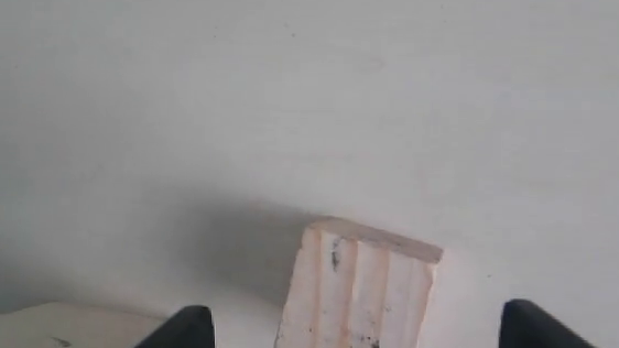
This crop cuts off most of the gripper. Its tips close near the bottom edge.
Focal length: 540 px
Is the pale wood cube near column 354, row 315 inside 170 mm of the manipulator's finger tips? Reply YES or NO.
YES
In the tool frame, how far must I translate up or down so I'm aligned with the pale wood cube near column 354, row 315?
33 mm down
